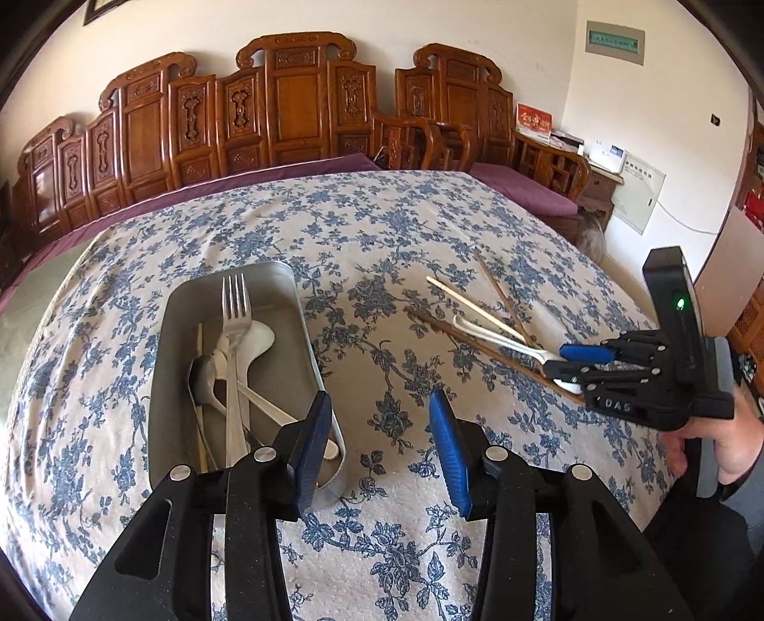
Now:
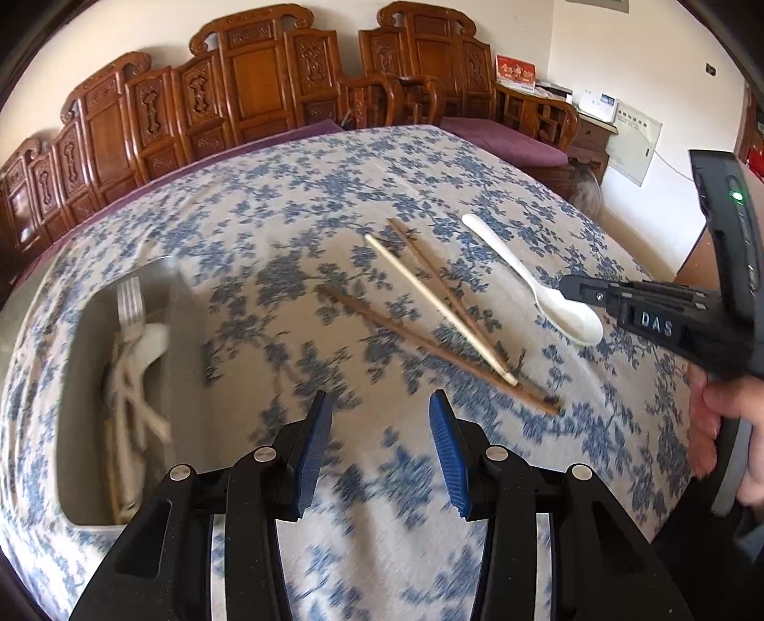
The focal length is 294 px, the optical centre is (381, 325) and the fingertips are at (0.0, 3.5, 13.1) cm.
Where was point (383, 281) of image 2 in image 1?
[456, 308]
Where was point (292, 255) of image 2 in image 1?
[377, 279]
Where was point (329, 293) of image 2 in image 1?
[416, 313]
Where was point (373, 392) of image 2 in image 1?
[463, 389]
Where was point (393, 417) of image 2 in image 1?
[479, 408]
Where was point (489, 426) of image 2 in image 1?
[542, 415]
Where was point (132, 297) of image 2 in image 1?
[238, 292]
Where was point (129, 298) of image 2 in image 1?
[234, 292]
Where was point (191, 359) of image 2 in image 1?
[312, 354]
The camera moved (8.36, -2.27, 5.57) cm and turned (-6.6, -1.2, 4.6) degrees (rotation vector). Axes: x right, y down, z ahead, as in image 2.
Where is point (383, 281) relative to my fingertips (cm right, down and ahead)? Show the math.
In image 1: (456, 308)
Lens distortion: small
Without the rotation = (456, 308) rotated by (6.6, 1.2, -4.6) degrees = (461, 267)
Parallax in x = 461 - 383 = 78 px
Pixels from centre = 461 - 381 = 80 px
Depth = (focal length * move right - pixels from centre * move ahead) / parallax = (294 * 8.36 - 80 * 5.57) / 78 = (2457.84 - 445.6) / 78 = 2012.24 / 78 = 25.8 cm
Right of the camera = (x - centre x) * depth / focal length = (383 - 381) * 25.8 / 294 = 0.2 cm
Down from the camera = (y - centre y) * depth / focal length = (281 - 325) * 25.8 / 294 = -3.9 cm
From the fingertips = (right, down, depth) - fingertips = (0.2, -3.9, 25.8) - (0.0, 3.5, 13.1) = (0.2, -7.4, 12.7) cm
If I closed now, would that point be between the fingertips? no
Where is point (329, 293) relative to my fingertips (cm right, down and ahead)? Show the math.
In image 1: (416, 313)
Lens distortion: small
Without the rotation = (416, 313) rotated by (6.6, 1.2, -4.6) degrees = (420, 276)
Parallax in x = 420 - 329 = 91 px
Pixels from centre = 420 - 381 = 39 px
Depth = (focal length * move right - pixels from centre * move ahead) / parallax = (294 * 8.36 - 39 * 5.57) / 91 = (2457.84 - 217.23) / 91 = 2240.61 / 91 = 24.6 cm
Right of the camera = (x - centre x) * depth / focal length = (329 - 381) * 24.6 / 294 = -4.4 cm
Down from the camera = (y - centre y) * depth / focal length = (293 - 325) * 24.6 / 294 = -2.7 cm
From the fingertips = (right, down, depth) - fingertips = (-4.4, -2.7, 24.6) - (0.0, 3.5, 13.1) = (-4.4, -6.2, 11.5) cm
If I closed now, would that point be between the fingertips? no
